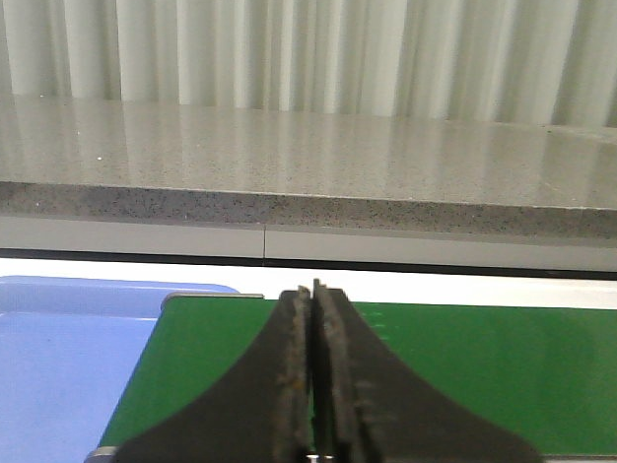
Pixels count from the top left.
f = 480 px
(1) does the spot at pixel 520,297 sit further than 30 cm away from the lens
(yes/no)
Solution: Yes.
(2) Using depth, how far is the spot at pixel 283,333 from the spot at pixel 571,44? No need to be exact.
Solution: 114 cm.
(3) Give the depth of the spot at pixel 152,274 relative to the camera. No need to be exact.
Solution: 57 cm.
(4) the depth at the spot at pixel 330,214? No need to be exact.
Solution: 58 cm.
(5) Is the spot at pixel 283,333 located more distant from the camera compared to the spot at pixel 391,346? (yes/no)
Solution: No.
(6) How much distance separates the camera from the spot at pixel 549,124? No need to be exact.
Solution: 107 cm.
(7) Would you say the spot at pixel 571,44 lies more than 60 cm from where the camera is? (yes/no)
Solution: Yes.
